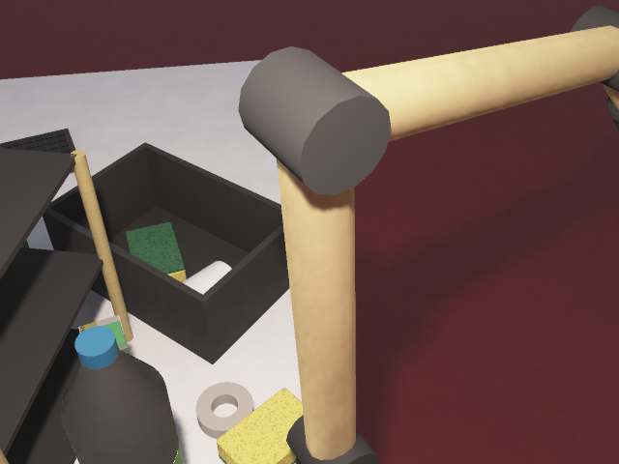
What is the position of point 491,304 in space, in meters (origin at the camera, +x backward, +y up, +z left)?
(-1.929, -0.207, -0.516)

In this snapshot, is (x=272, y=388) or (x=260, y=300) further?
(x=260, y=300)

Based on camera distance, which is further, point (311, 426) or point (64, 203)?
point (64, 203)

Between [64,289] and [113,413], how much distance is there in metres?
0.282

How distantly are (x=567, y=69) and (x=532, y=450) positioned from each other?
4.090 ft

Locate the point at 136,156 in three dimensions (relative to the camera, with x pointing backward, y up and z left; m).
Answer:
(-1.042, 0.116, 0.264)

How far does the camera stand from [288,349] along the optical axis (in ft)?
2.977

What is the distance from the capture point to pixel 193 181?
1.022m

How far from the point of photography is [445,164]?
2.430 metres

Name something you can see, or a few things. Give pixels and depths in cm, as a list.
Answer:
- bottle (117,406): 53.6 cm
- sponge (158,248): 100.7 cm

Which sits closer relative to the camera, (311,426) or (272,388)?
(311,426)

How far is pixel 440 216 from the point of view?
2.219 meters

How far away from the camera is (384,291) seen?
1.967 m

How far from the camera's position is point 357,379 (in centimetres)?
173.7

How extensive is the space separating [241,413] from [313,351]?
1.017 feet

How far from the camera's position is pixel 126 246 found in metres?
1.052

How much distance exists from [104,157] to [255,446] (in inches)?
26.78

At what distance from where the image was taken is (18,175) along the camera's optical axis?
0.693 m
